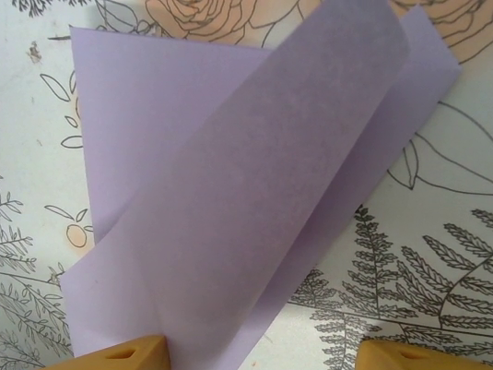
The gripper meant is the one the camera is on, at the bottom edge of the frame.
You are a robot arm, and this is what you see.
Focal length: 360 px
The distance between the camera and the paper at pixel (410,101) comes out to 6.6cm.
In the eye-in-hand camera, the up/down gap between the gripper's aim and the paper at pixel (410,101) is 6.2cm up.
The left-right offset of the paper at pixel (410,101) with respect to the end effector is 2.6cm to the right.
